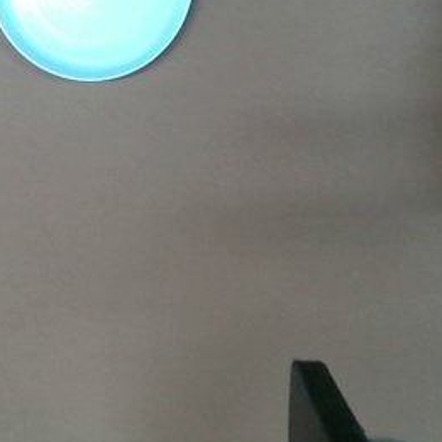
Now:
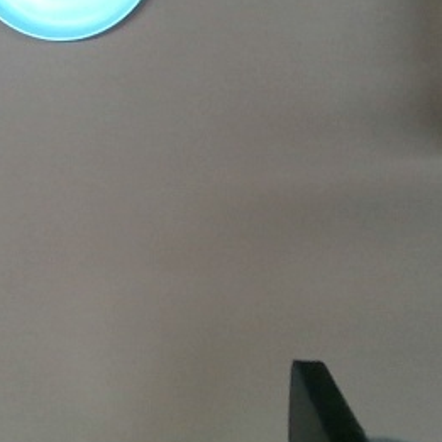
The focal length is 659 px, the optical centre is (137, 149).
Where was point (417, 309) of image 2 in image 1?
[433, 367]
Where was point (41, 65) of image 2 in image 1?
[63, 103]
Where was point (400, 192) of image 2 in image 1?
[421, 248]
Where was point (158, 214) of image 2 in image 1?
[174, 260]
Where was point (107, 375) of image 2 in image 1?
[114, 421]
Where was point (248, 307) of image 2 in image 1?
[261, 358]
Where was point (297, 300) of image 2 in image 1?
[311, 353]
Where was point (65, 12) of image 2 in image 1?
[90, 52]
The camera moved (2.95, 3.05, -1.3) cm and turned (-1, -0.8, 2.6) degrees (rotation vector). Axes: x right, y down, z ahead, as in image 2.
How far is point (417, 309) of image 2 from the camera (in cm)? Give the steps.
Same point in image 1: (433, 367)
Lens distortion: small
Corrected for the turn = (433, 367) rotated by (1, 0.8, -2.6) degrees = (452, 342)
Parallax in x = 452 - 417 = 35 px
Pixels from centre = 452 - 137 = 315 px
Depth = (focal length * move right - pixels from centre * move ahead) / parallax = (659 * 2.95 - 315 * (-1.3)) / 35 = (1944.05 - (-409.5)) / 35 = 2353.55 / 35 = 67.2 cm
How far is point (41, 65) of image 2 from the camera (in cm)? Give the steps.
Same point in image 1: (63, 103)
Lens distortion: small
Corrected for the turn = (63, 103) rotated by (1, 0.8, -2.6) degrees = (70, 95)
Parallax in y = 95 - 65 = 30 px
Pixels from centre = 95 - 149 = -54 px
Depth = (focal length * move down - pixels from centre * move ahead) / parallax = (659 * 3.05 - (-54) * (-1.3)) / 30 = (2009.95 - 70.2) / 30 = 1939.75 / 30 = 64.7 cm
